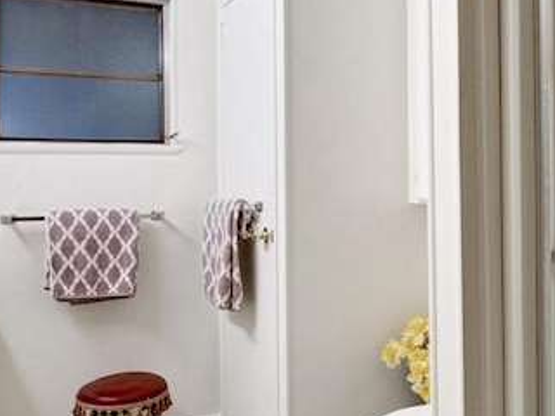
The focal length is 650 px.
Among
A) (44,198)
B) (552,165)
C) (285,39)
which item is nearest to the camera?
(552,165)

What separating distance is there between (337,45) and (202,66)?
83 cm

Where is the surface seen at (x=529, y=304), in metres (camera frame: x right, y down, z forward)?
(0.50, 0.19, 1.26)

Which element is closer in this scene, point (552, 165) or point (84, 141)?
point (552, 165)

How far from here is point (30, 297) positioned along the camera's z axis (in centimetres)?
278

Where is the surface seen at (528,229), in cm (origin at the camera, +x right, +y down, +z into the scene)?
(49, 4, 125)

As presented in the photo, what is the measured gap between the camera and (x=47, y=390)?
281 centimetres

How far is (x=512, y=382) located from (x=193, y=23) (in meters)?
2.27

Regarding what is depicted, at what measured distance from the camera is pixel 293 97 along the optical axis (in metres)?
2.35

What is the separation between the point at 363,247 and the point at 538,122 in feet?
4.22

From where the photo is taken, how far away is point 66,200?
2807mm

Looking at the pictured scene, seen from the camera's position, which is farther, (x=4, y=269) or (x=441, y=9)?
(x=4, y=269)

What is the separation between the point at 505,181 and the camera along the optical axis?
4.14 ft

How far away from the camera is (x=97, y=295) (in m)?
2.71

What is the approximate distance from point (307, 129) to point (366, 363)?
0.93 meters

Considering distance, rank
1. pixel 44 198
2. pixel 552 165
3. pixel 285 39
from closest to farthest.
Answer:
pixel 552 165
pixel 285 39
pixel 44 198

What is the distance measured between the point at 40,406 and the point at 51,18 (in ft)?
5.42

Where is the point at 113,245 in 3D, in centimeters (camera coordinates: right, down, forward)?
(-67, 15, 273)

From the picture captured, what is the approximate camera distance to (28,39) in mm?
2821

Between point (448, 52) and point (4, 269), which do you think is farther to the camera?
point (4, 269)

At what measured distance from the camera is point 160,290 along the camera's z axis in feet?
9.74

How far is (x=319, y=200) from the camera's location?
2.41 m

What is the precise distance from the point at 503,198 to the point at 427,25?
394 millimetres
